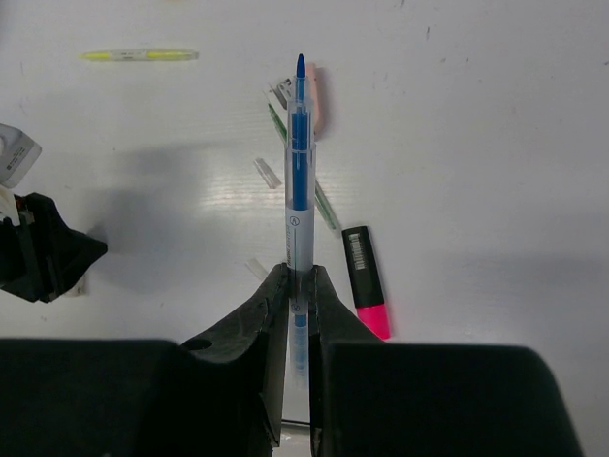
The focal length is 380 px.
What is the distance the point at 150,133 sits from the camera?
40.9 cm

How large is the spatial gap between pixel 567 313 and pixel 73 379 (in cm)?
37.5

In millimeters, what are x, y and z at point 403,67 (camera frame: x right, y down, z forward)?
(90, -145, 338)

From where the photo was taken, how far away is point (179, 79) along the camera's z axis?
0.397 metres

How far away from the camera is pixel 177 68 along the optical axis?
39.7cm

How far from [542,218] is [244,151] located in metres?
0.278

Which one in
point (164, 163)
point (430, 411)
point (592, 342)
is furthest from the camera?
point (164, 163)

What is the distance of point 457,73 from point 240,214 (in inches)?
9.48

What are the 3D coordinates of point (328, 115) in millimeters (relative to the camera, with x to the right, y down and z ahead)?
(23, -106, 358)

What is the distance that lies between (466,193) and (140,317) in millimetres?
361

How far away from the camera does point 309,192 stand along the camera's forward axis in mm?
124

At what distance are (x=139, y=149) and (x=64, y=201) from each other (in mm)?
116

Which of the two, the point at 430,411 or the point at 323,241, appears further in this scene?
the point at 323,241

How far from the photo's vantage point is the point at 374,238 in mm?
352

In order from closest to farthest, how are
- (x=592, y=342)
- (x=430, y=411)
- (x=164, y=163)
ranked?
(x=430, y=411) < (x=592, y=342) < (x=164, y=163)

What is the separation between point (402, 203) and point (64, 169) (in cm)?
38.0

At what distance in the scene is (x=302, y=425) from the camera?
0.063 metres

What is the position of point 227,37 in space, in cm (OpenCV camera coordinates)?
(-7.7, -19.2, 38.1)

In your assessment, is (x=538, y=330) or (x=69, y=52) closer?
(x=538, y=330)

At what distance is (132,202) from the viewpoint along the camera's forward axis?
419mm

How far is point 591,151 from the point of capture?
0.992ft

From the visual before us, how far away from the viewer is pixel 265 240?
0.380 m
